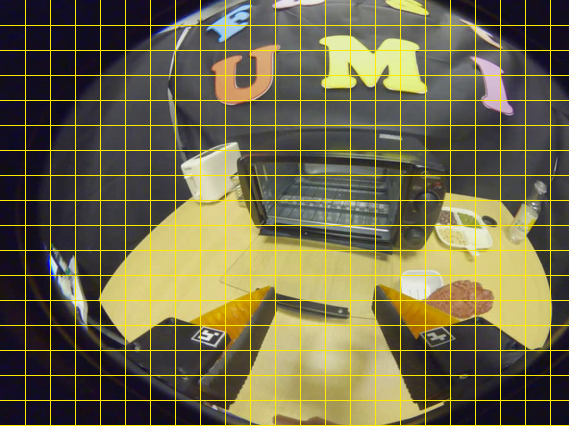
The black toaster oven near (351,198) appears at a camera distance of 43 cm.
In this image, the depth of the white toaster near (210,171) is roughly 56 cm.
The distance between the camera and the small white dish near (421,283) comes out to 22 cm.
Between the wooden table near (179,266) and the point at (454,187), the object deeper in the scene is the point at (454,187).
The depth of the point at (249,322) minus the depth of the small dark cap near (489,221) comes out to -19 cm.
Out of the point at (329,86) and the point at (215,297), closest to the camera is the point at (215,297).
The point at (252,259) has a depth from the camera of 37 cm.
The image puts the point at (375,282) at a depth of 27 cm.
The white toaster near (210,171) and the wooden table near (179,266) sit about 33 cm from each other.
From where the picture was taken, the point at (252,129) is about 68 cm away.
